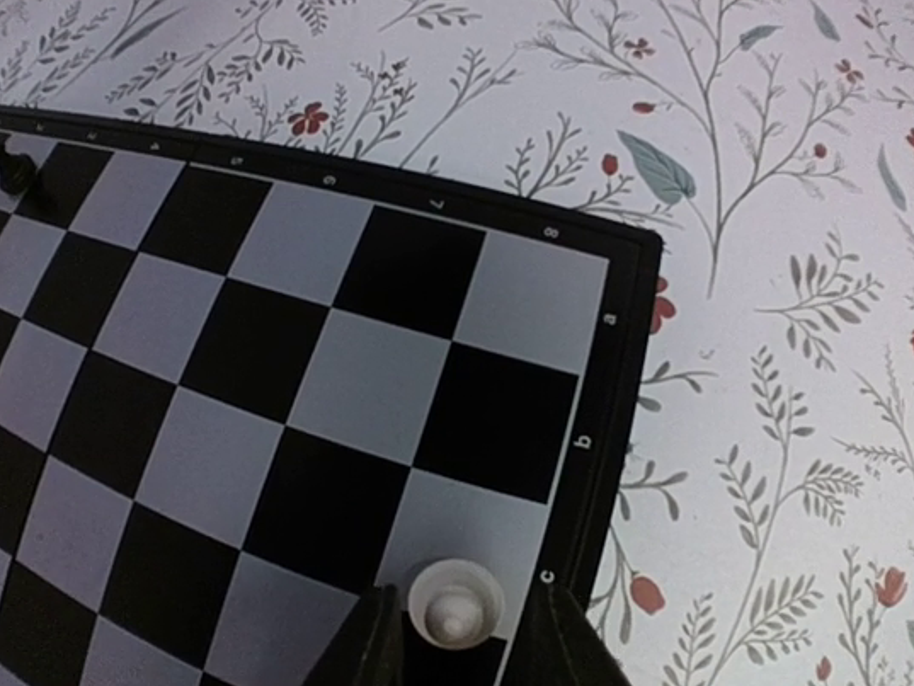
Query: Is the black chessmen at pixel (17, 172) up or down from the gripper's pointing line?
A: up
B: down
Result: A
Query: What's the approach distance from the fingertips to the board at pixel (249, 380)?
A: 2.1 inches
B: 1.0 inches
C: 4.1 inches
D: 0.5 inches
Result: A
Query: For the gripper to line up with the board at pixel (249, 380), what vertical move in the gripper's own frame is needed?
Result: Up 0.6 inches
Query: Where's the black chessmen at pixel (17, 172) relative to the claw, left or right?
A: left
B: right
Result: A
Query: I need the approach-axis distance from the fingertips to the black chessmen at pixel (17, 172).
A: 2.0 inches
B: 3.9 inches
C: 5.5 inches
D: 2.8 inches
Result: B
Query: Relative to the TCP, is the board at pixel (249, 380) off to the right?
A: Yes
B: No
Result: B
